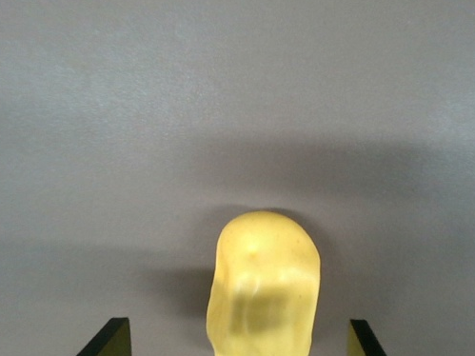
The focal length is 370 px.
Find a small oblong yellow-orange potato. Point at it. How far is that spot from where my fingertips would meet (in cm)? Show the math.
Where the fingertips would meet: pixel (239, 343), depth ~ 16.4 cm
Small oblong yellow-orange potato: pixel (265, 289), depth ~ 16.6 cm
Forward = object depth - fingertip depth = 16.6 - 16.4 = 0.2 cm
Right of the fingertips ~ 1.1 cm
Down from the fingertips ~ -2.4 cm
Total distance = sqrt(forward**2 + right**2 + down**2) = sqrt(0.2**2 + 1.1**2 + (-2.4)**2) = 2.6 cm
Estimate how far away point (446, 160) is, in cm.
20.6
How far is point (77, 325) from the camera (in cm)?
21.7
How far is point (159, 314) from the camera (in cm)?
21.7
